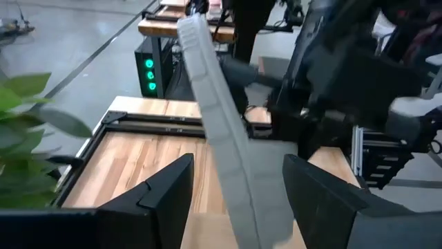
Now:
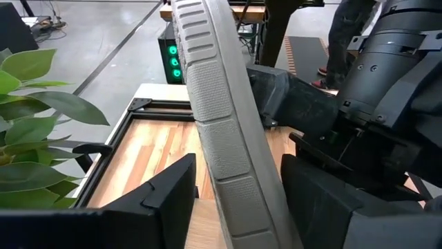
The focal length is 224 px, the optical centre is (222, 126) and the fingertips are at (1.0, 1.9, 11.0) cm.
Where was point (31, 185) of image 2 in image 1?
[25, 189]
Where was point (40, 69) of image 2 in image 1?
[35, 88]
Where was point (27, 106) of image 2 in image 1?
[22, 121]
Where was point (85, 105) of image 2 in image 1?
[73, 122]
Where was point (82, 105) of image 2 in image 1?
[70, 122]
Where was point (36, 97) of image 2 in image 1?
[33, 114]
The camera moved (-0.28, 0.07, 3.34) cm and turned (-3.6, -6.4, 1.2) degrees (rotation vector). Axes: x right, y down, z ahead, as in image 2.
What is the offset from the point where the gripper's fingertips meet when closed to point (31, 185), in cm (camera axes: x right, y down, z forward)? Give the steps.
Match in image 1: (25, 189)
Lens distortion: small
Without the rotation = (25, 189) rotated by (3.6, 6.4, -1.2) degrees = (69, 173)
Parallax in x = 69 - 31 = 38 px
Pixels from centre = 69 - 222 = -153 px
Depth = (focal length * move right - pixels from centre * move ahead) / parallax = (224 * (-0.28) - (-153) * 3.34) / 38 = (-62.72 - (-511.02)) / 38 = 448.3 / 38 = 11.8 cm
Right of the camera = (x - centre x) * depth / focal length = (31 - 222) * 11.8 / 224 = -10.1 cm
Down from the camera = (y - centre y) * depth / focal length = (185 - 126) * 11.8 / 224 = 3.1 cm
From the fingertips = (right, down, depth) - fingertips = (-10.1, 3.1, 11.8) - (1.0, 1.9, 11.0) = (-11.1, 1.2, 0.8) cm
Is that point where the fingertips would close? no
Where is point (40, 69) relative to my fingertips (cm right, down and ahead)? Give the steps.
Match in image 1: (35, 88)
Lens distortion: small
Without the rotation = (35, 88) rotated by (3.6, 6.4, -1.2) degrees = (71, 80)
Parallax in x = 71 - 40 = 31 px
Pixels from centre = 71 - 222 = -151 px
Depth = (focal length * move right - pixels from centre * move ahead) / parallax = (224 * (-0.28) - (-151) * 3.34) / 31 = (-62.72 - (-504.34)) / 31 = 441.62 / 31 = 14.2 cm
Right of the camera: about -11.7 cm
Down from the camera: about -3.7 cm
From the fingertips = (right, down, depth) - fingertips = (-11.7, -3.7, 14.2) - (1.0, 1.9, 11.0) = (-12.7, -5.6, 3.2) cm
Is that point where the fingertips would close? no
